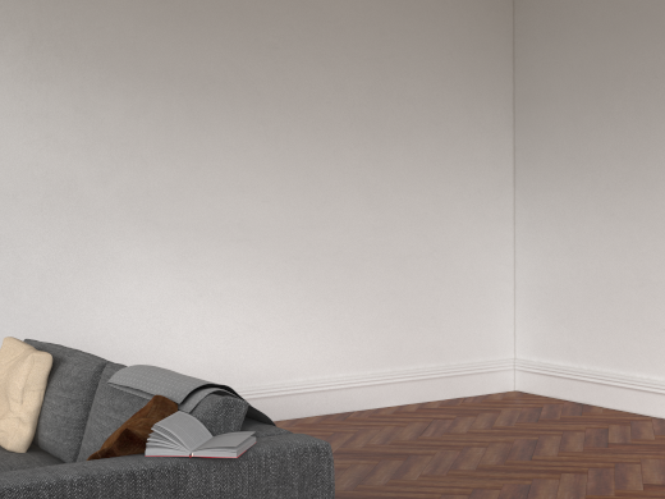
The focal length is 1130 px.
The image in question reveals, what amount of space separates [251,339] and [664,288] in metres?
2.66

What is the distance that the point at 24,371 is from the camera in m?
4.74

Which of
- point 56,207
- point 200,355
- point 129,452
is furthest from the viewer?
point 200,355

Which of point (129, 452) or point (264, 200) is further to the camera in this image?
point (264, 200)

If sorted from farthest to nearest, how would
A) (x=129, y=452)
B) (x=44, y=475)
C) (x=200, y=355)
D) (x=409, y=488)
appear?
1. (x=200, y=355)
2. (x=409, y=488)
3. (x=129, y=452)
4. (x=44, y=475)

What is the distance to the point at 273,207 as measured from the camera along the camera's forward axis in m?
7.38

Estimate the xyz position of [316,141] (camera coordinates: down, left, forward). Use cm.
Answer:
(-71, 10, 754)

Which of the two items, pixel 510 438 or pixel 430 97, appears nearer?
pixel 510 438

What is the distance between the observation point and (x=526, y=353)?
8.35 metres

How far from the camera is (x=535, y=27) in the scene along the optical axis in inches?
322

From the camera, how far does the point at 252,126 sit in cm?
730

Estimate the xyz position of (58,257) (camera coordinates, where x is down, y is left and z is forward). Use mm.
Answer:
(52, 1601, 6658)

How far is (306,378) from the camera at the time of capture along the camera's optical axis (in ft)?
24.7

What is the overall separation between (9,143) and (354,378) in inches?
108

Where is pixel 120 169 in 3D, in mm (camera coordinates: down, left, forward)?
(-474, 1265, 6848)

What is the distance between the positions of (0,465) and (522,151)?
498 centimetres

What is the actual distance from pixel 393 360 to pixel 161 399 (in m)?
4.32

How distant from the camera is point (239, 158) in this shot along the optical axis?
725 centimetres

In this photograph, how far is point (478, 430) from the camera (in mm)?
6919

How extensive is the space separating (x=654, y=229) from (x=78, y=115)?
3.64m

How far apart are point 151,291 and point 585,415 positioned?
2918 mm

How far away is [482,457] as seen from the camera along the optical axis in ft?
20.2

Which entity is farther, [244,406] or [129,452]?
[244,406]
